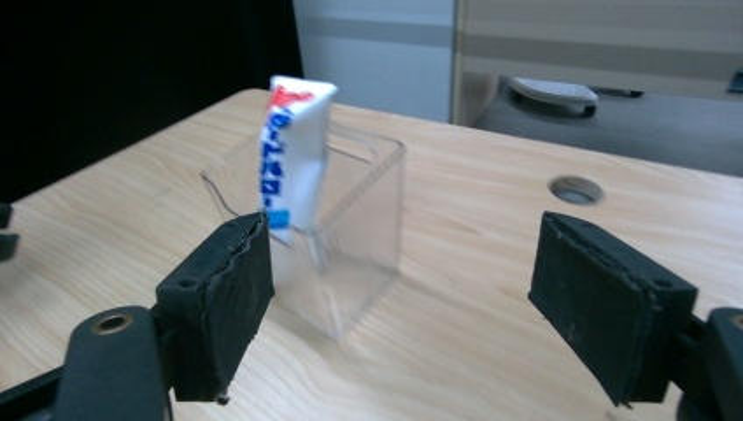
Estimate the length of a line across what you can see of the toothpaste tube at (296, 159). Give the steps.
True span ≈ 3.6 cm
Edge pixels: (262, 154), (324, 163)
Span in the image = √((324 − 262)² + (163 − 154)²) = 63 px
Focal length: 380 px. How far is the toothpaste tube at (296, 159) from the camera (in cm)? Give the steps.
Distance from the camera = focal length × true span / span in the image = 380 × 3.6 / 63 = 21.7 cm
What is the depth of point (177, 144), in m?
0.526
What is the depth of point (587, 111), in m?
1.759
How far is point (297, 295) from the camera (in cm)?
26.0
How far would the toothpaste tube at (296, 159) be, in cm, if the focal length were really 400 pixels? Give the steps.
Distance from the camera = focal length × true span / span in the image = 400 × 3.6 / 63 = 22.9 cm
